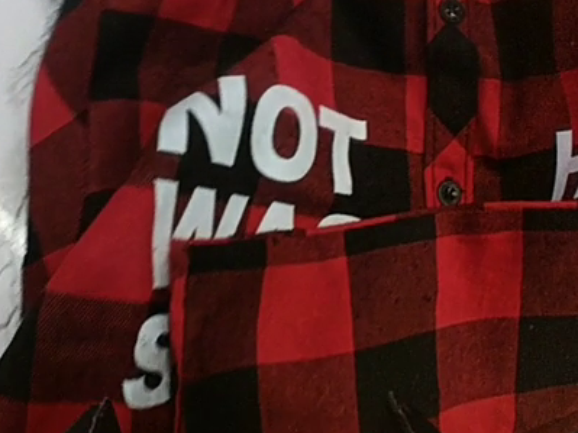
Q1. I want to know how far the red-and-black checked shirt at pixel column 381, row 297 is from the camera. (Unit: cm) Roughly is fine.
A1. 20

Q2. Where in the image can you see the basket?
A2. Not visible

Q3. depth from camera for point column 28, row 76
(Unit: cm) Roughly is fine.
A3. 19

